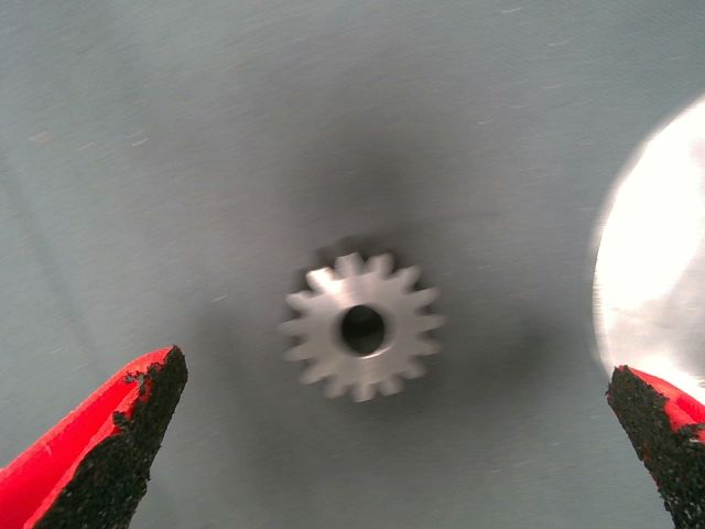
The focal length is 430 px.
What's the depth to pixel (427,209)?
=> 12.8 cm
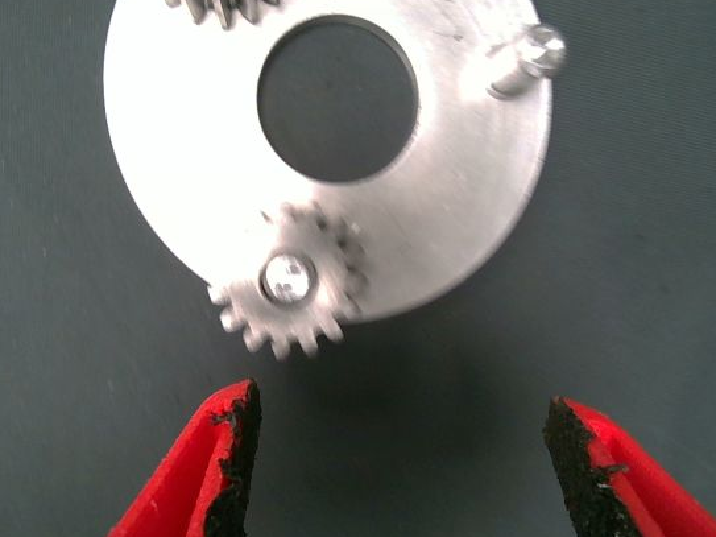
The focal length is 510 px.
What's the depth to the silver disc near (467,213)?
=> 16.8 cm
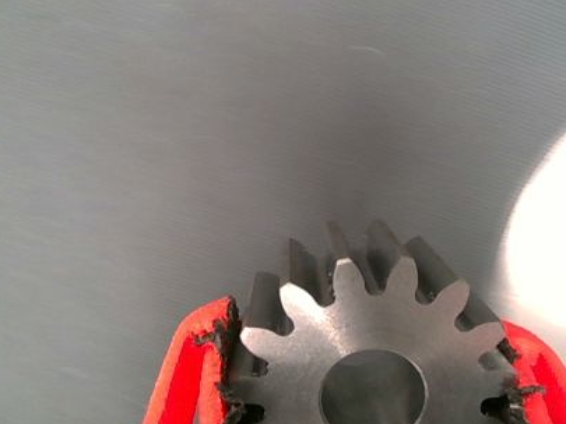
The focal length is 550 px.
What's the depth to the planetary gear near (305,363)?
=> 7.7 cm
